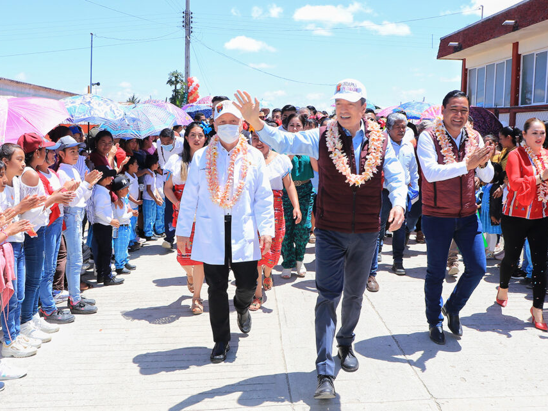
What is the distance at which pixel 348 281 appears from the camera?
4089 millimetres

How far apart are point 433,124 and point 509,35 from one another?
13.6 meters

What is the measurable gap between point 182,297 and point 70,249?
1.52 m

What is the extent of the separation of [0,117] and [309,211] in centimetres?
414

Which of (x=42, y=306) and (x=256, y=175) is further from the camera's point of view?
(x=42, y=306)

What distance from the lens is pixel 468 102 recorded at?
16.3ft

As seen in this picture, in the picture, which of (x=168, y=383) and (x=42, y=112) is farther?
(x=42, y=112)

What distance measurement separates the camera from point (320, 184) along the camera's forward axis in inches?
161

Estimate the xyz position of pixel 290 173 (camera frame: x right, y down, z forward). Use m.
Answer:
(0.18, -0.37, 5.83)

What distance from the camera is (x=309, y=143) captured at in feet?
13.0

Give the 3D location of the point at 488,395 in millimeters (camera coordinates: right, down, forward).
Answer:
(1621, 1433, 3833)

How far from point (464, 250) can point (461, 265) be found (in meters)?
3.49

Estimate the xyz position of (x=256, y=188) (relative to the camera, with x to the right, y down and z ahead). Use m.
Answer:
(-0.15, -0.15, 4.52)

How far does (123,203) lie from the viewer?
7.06 m

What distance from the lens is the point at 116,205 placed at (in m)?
6.98

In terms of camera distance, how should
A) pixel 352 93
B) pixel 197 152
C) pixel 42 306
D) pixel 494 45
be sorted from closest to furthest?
pixel 352 93
pixel 197 152
pixel 42 306
pixel 494 45

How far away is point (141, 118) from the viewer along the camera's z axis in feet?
30.2

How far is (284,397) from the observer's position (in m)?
3.84

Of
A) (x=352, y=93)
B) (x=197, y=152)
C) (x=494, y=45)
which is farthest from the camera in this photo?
(x=494, y=45)

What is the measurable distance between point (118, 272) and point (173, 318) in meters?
2.21

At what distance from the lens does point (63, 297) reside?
6.06 meters

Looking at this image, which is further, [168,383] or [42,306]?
[42,306]

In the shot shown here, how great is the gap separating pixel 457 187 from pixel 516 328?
1756mm
